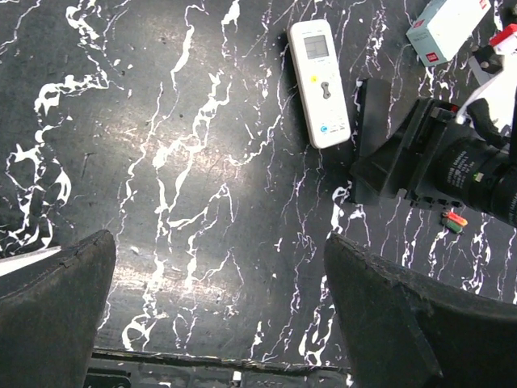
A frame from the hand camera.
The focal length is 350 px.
Which way, and how far, should the hand shift sideways to be centered on the remote at (314, 56), in millimetres?
right by 97 mm
What depth does the camera see the remote at (314, 56) at, in millimetres?
362 mm
